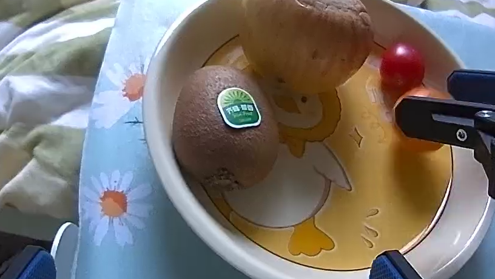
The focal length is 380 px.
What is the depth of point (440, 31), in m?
0.266
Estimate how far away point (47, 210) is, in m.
0.373
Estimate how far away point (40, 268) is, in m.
0.097
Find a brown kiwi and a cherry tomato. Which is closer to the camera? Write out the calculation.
Brown kiwi: pixel (225, 157), depth ≈ 15.6 cm
Cherry tomato: pixel (400, 63), depth ≈ 20.2 cm
Compare the depths: 15.6 < 20.2
Answer: brown kiwi
